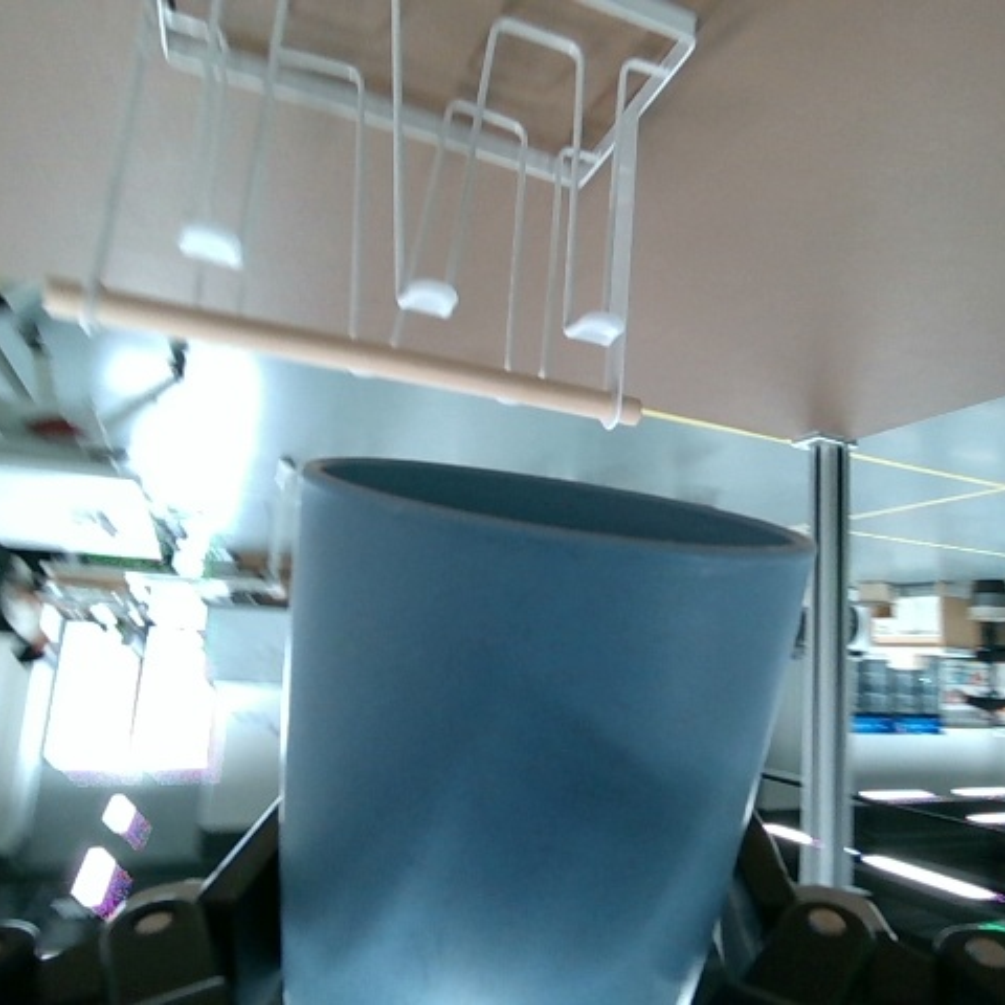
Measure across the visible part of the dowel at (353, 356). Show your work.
True size ~ 25.2 cm
Endpoints: (40, 293), (641, 414)
Size in the image = sqrt((641 - 40)**2 + (414 - 293)**2) = 613 px
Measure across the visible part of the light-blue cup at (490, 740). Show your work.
True size ~ 6.5 cm
Endpoints: (287, 728), (762, 758)
Size in the image = sqrt((762 - 287)**2 + (758 - 728)**2) = 476 px
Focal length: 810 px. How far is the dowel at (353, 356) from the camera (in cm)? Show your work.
Depth = focal length * true size / size in the image = 810 * 25.2 / 613 = 33.3 cm
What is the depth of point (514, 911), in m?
0.099
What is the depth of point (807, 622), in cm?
100.5
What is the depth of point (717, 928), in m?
0.123
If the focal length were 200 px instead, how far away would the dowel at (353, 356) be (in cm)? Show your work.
Depth = focal length * true size / size in the image = 200 * 25.2 / 613 = 8.2 cm
